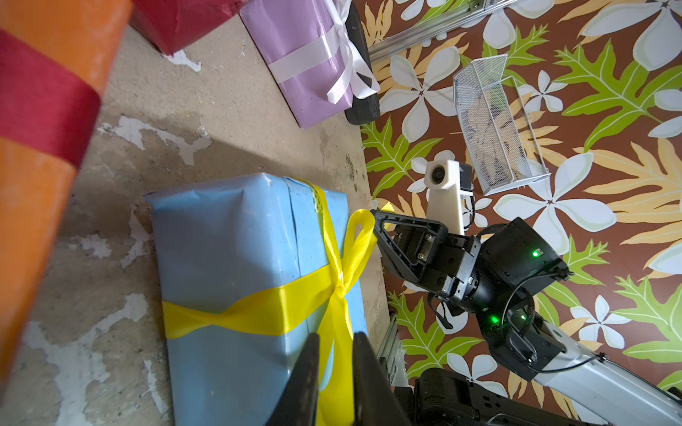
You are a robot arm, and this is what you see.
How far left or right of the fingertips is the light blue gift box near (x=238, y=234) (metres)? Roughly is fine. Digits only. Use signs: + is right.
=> -0.05
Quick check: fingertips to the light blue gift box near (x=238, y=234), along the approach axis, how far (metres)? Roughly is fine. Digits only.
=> 0.03
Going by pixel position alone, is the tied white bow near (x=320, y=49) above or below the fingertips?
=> above
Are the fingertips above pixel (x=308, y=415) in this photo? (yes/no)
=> yes
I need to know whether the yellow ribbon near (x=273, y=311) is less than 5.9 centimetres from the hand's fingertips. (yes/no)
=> yes
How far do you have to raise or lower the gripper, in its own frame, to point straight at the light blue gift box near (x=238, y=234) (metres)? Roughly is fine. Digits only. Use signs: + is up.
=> 0.03
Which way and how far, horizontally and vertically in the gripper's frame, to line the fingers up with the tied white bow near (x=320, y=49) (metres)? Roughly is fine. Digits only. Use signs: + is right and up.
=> -0.02, 0.12
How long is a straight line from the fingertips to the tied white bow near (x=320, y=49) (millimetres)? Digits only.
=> 273
